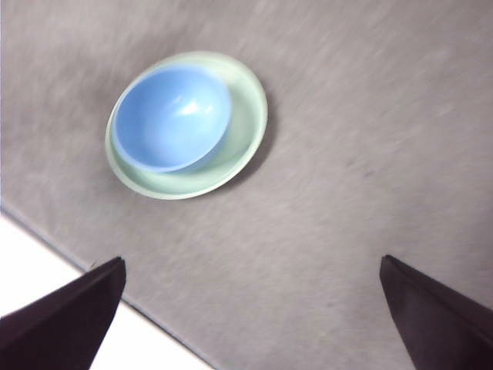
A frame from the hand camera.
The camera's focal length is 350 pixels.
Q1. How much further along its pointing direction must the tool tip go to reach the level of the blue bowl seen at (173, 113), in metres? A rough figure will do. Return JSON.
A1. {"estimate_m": 0.34}

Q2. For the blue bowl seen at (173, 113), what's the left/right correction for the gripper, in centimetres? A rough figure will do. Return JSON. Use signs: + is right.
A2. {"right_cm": -10}

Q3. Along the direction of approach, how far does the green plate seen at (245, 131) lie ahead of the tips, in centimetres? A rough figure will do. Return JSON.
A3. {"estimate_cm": 32}

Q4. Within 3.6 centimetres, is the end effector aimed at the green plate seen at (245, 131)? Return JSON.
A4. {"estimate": true}

